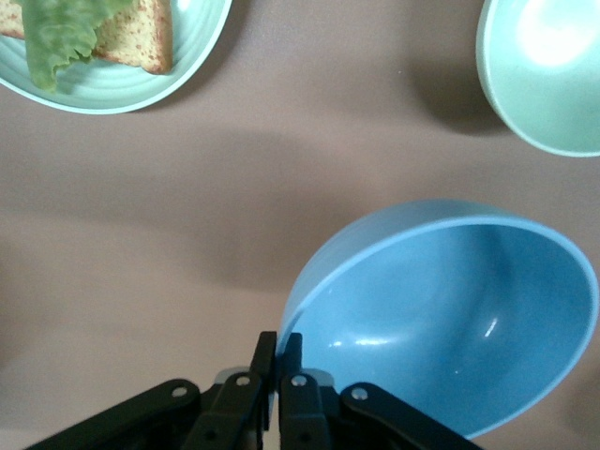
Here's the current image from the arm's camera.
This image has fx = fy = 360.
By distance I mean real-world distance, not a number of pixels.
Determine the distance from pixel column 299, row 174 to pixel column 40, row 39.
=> Best guess: 6.9 in.
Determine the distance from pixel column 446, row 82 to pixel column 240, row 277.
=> Best guess: 8.6 in.
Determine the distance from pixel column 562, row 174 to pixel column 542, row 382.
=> Best guess: 7.0 in.
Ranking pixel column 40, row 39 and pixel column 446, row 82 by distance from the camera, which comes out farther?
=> Pixel column 446, row 82 is the more distant one.
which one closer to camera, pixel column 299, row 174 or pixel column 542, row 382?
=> Should be pixel column 542, row 382.
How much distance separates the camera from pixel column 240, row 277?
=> Approximately 12.5 in.
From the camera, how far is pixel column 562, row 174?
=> Depth: 10.5 in.
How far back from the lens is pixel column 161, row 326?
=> Pixel column 161, row 326 sits about 13.7 in away.
